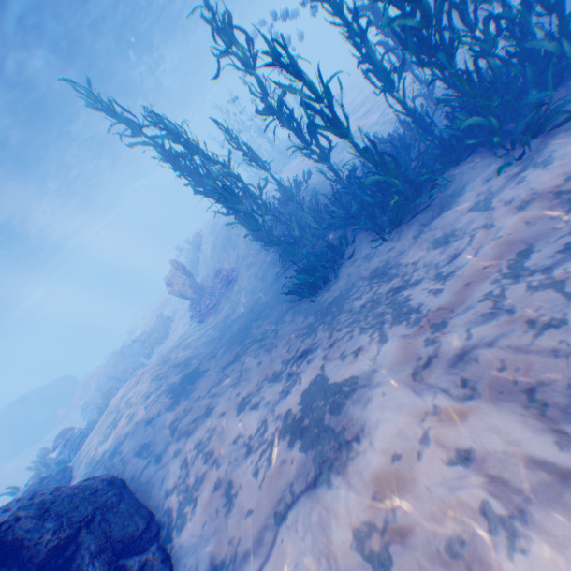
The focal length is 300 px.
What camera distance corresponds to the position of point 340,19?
20.7 feet

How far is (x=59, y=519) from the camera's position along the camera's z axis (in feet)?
13.8

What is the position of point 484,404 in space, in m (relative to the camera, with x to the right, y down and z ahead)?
(1.75, 1.05, 2.63)

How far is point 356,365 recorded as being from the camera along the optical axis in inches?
159

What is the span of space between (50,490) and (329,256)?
7.43 meters

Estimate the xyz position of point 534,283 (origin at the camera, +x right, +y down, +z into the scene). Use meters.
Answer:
(2.76, -0.03, 3.32)

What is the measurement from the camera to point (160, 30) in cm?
2118

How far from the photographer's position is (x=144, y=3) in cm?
1744

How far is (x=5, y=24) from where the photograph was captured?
1112 cm

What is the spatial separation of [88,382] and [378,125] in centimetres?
3099

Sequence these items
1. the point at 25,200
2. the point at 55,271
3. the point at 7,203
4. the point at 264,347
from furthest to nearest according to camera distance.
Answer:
the point at 55,271 → the point at 25,200 → the point at 7,203 → the point at 264,347

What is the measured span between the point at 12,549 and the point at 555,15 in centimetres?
1115

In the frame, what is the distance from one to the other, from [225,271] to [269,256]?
2769 mm

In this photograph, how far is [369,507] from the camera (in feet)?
8.99

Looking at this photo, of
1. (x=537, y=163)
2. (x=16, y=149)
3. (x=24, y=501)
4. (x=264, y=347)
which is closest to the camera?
(x=24, y=501)

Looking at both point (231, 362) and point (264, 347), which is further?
point (231, 362)

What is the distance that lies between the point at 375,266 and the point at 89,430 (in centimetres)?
1416

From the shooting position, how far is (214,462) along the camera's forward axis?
4.98m

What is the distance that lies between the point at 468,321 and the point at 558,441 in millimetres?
1396

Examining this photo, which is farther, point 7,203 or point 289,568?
point 7,203

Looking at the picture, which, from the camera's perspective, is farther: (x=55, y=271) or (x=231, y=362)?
(x=55, y=271)

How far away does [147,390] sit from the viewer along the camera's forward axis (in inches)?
353

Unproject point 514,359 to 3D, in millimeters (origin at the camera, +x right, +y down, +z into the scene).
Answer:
(2101, 683, 2751)
